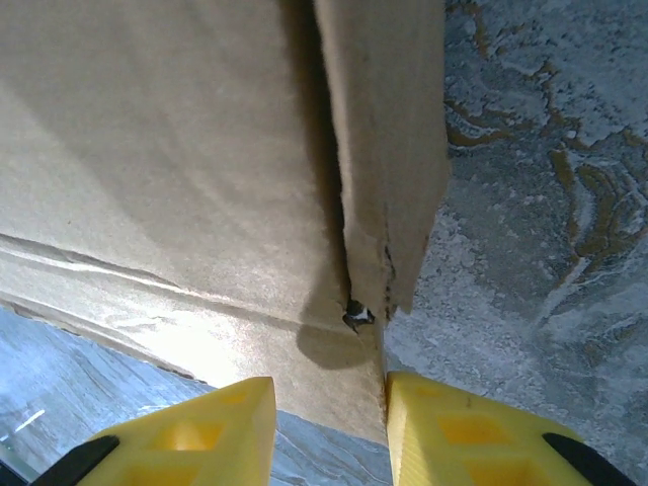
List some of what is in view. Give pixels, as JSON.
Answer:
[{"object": "box", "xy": [183, 152]}]

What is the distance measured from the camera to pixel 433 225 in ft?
0.355

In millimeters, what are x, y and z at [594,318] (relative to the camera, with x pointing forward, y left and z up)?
(99, -68, -19)

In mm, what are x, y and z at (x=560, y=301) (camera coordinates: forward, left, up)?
(101, -61, -15)

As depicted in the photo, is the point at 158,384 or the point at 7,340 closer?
the point at 158,384

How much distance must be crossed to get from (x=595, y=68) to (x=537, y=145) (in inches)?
0.72

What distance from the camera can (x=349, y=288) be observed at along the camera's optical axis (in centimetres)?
9.0

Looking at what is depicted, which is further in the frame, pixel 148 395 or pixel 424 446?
pixel 148 395

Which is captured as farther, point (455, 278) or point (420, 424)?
point (455, 278)

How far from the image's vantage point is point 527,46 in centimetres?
8.5

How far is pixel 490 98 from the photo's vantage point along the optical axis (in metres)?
0.092

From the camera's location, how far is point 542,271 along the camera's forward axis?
0.330 ft

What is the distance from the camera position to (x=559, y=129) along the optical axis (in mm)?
88

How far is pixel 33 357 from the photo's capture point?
10.71 inches

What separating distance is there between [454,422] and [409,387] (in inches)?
0.47

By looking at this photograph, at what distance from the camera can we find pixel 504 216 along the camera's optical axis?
100mm

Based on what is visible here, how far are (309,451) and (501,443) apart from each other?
0.127 meters

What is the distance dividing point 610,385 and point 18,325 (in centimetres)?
32.5
